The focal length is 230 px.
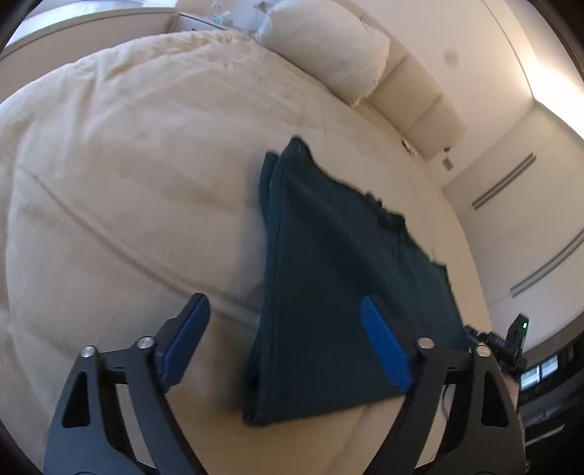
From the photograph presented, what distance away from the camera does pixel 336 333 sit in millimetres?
169

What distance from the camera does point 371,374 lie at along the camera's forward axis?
172mm

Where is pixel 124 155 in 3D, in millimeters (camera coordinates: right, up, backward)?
(-137, 68, -147)

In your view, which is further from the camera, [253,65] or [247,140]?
[253,65]

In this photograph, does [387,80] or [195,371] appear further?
[387,80]

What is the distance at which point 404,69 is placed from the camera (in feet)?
3.955

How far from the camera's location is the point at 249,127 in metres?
0.277

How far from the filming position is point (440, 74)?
125.7cm

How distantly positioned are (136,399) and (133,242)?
108 millimetres

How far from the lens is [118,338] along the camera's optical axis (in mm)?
91

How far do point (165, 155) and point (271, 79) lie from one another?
0.425m

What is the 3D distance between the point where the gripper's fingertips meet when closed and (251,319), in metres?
0.039

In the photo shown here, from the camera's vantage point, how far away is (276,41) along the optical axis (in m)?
0.681

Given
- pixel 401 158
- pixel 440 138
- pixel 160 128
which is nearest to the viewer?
pixel 160 128

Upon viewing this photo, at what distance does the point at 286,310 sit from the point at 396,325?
3.42 inches

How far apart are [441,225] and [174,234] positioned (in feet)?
3.053

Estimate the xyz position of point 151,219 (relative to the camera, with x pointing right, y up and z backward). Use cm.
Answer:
(-9.6, 1.2, -14.1)

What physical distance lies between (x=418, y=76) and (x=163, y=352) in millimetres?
2060

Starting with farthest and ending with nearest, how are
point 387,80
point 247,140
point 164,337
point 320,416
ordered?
point 387,80 > point 247,140 > point 320,416 > point 164,337

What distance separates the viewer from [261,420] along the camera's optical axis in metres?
0.099

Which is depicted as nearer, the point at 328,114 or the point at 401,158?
the point at 328,114

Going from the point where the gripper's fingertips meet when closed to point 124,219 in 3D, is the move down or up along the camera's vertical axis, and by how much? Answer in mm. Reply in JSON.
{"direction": "up", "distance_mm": 45}

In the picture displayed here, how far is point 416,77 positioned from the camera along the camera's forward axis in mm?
1238

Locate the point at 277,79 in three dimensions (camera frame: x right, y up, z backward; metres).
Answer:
(-0.024, 0.404, -0.487)

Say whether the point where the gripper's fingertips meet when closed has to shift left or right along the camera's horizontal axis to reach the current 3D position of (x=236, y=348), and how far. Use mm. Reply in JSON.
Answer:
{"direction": "left", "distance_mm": 32}

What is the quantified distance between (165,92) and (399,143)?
1466mm

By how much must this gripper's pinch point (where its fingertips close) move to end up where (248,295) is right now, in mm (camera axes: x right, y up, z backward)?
(-27, -9, -28)
